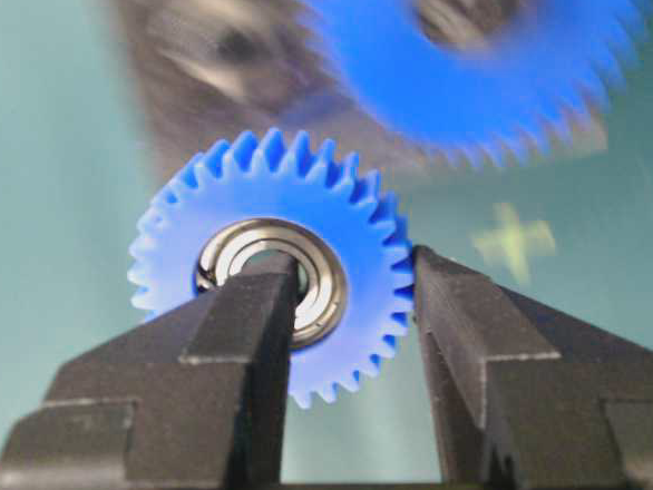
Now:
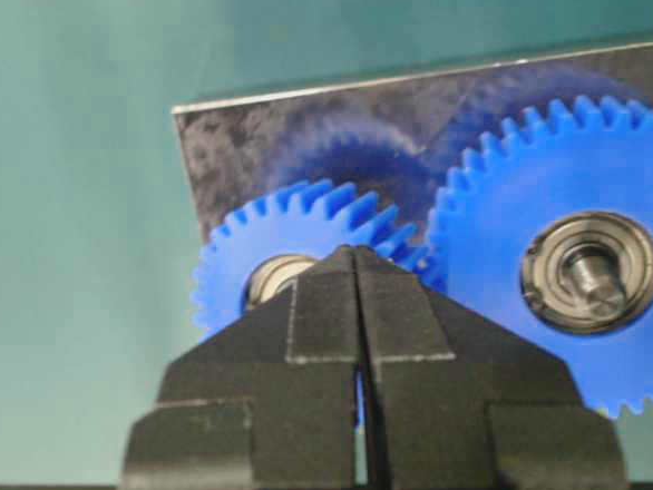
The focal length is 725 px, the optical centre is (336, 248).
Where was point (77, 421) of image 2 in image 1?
[39, 306]
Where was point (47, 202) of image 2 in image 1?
[9, 70]
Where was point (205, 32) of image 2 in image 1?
out of view
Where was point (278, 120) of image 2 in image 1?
out of view
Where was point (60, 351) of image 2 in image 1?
[22, 229]
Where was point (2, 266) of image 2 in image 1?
out of view
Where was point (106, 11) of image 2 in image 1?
out of view
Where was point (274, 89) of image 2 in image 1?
out of view
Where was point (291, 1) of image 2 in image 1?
out of view
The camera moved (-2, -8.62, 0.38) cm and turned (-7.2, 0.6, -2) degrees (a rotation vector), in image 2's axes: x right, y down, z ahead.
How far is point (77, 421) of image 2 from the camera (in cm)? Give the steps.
Same point in image 1: (39, 306)
Lens distortion: small
With the camera's turn undone = (39, 306) rotated by (7.2, -0.6, 2) degrees = (30, 204)
Parallax in y = 204 - 421 = -217 px
Pixels from centre = 204 - 248 = -44 px
Depth = (focal length × move down - pixels from centre × move ahead) / parallax = (725 × (-8.62) - (-44) × 0.38) / (-217) = (-6249.5 - (-16.72)) / (-217) = -6232.78 / (-217) = 28.7 cm
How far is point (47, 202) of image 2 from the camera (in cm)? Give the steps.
Same point in image 1: (9, 70)
Lens distortion: small
With the camera's turn undone = (9, 70) rotated by (7.2, -0.6, 2) degrees = (-6, -44)
Parallax in y = -44 - 202 = -246 px
Pixels from centre = -44 - 248 = -292 px
Depth = (focal length × move down - pixels from centre × move ahead) / parallax = (725 × (-8.62) - (-292) × 0.38) / (-246) = (-6249.5 - (-110.96)) / (-246) = -6138.54 / (-246) = 25.0 cm
